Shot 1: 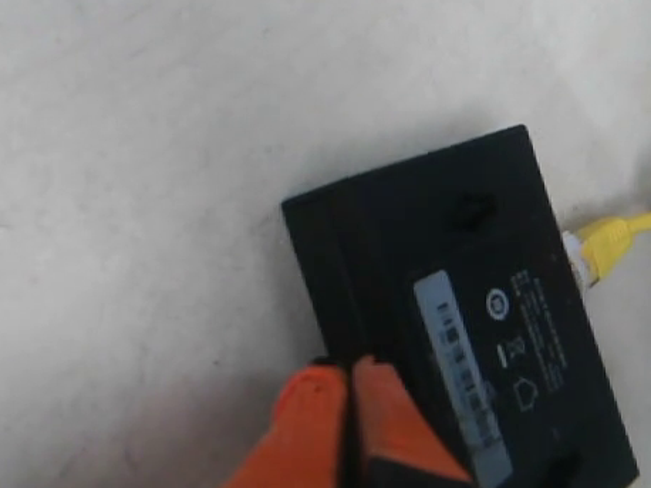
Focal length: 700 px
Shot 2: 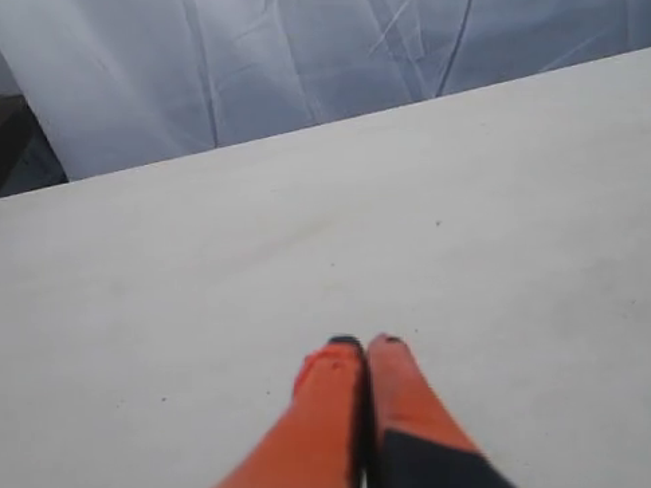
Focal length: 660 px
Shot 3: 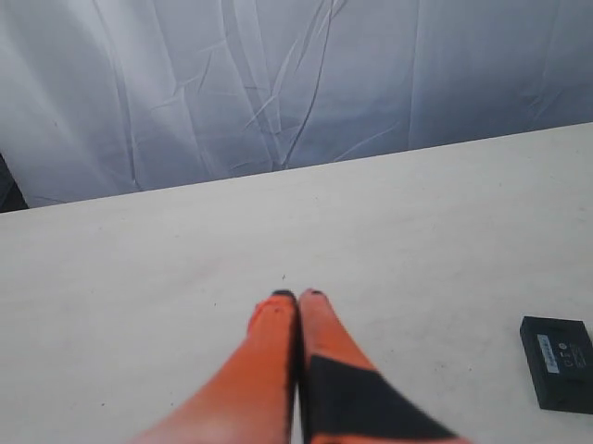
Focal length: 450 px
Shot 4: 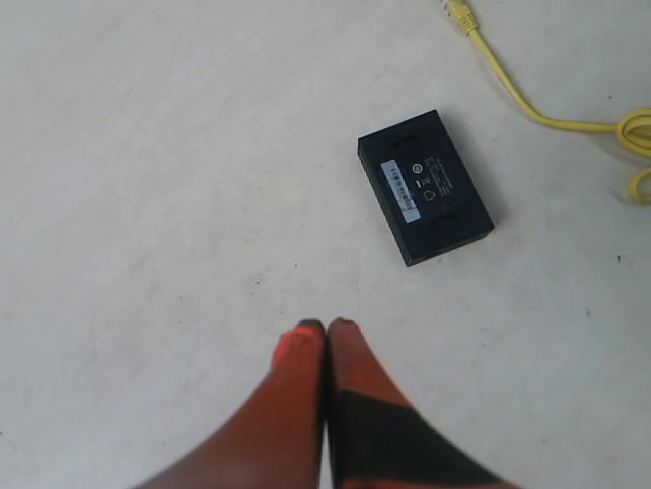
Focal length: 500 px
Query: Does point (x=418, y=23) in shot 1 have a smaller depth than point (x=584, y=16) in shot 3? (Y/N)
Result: Y.
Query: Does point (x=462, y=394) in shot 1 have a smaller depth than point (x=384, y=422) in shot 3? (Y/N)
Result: N.
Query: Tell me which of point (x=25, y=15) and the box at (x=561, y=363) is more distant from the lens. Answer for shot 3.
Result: Point (x=25, y=15).
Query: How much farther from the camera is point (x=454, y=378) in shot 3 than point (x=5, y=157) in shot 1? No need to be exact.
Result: 30 centimeters.
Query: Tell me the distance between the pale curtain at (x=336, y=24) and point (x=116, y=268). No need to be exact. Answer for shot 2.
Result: 38 centimeters.
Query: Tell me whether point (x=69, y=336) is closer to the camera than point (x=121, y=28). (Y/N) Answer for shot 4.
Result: Y.
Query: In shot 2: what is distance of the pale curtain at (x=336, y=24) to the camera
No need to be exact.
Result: 74 centimeters.
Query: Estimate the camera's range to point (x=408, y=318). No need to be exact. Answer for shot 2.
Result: 39 centimeters.
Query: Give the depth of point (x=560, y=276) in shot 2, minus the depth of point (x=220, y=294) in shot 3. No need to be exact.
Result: -12 centimeters.
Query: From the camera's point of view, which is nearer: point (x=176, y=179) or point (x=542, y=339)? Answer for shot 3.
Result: Point (x=542, y=339).
